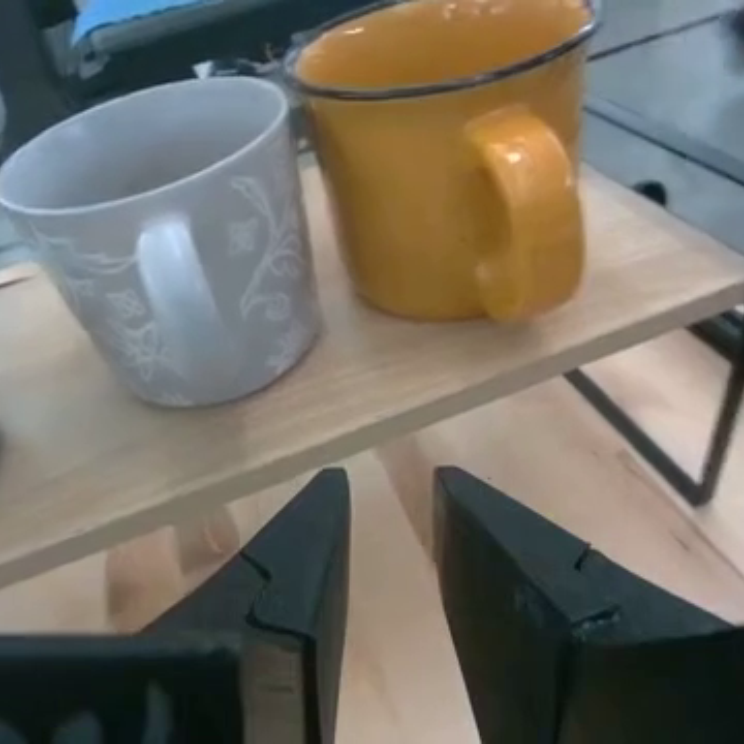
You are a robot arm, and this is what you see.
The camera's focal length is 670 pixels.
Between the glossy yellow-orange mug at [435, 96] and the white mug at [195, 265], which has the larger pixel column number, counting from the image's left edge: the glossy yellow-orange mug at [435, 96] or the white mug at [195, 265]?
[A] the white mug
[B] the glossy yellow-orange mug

[B] the glossy yellow-orange mug

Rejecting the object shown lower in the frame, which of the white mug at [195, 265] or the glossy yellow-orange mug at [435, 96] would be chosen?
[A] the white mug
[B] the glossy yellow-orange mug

[B] the glossy yellow-orange mug

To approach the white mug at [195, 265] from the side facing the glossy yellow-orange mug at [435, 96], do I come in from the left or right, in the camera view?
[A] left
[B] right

[B] right

